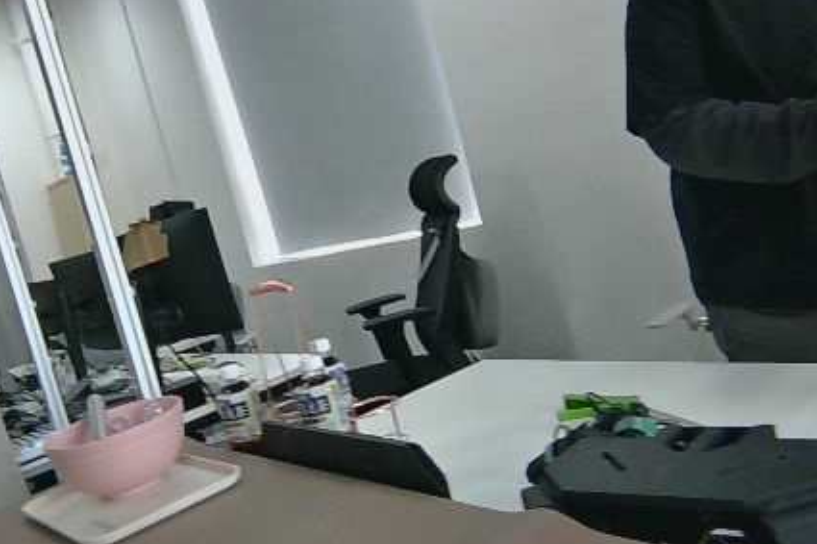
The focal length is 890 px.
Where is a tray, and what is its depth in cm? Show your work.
Position in the image: (91, 519)
Edges: (47, 524), (237, 476)
Span in pixels = √((237 − 47)² + (524 − 476)²) = 196 px
Physical span ≈ 26.8 cm
Depth = focal length × physical span ÷ span in pixels = 890 × 26.8 ÷ 196 = 121.7 cm
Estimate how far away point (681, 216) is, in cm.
142.3
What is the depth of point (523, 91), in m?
3.112
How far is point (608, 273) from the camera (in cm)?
303.5
